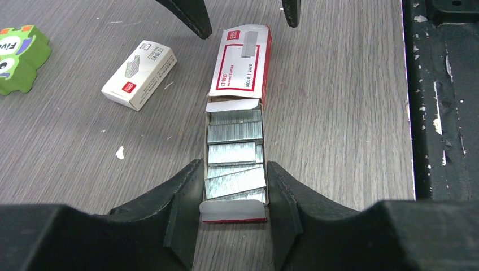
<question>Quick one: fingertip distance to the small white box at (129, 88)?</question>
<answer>101 millimetres</answer>
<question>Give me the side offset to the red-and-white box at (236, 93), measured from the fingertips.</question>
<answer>right by 1 millimetre</answer>
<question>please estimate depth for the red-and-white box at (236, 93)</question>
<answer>163 millimetres</answer>
